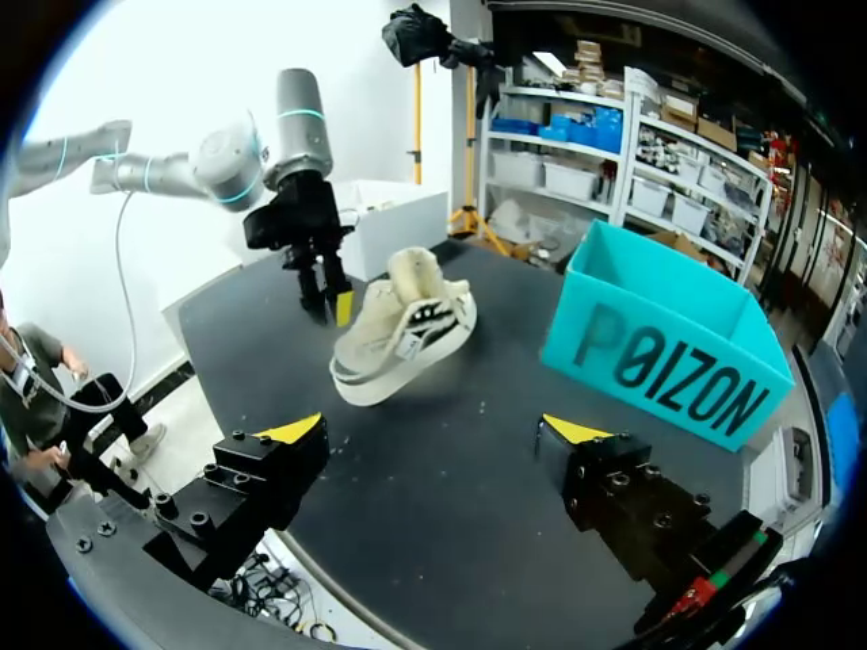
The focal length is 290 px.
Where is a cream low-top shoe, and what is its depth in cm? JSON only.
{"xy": [398, 333], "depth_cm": 34.3}
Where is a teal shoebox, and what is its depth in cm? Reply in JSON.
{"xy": [665, 352], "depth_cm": 26.2}
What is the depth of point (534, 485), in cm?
25.7
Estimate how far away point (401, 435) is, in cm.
31.2
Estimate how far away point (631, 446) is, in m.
0.07
